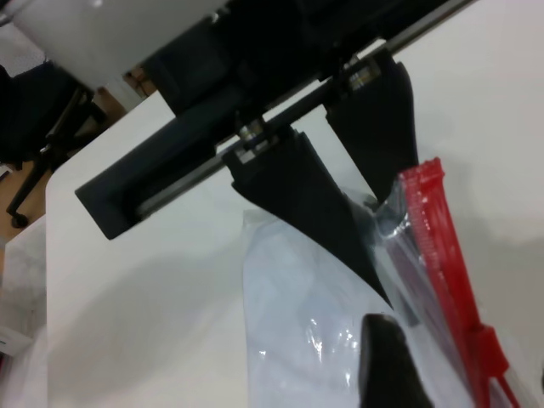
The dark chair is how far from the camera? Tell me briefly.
The camera is separated from the dark chair by 220.8 cm.
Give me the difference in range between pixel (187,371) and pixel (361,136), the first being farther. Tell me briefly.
The distance from the camera to pixel (187,371) exceeds that to pixel (361,136) by 19.6 cm.
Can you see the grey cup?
No.
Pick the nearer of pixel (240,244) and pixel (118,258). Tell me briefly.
Depth-wise, of pixel (240,244) and pixel (118,258), the nearer is pixel (240,244).
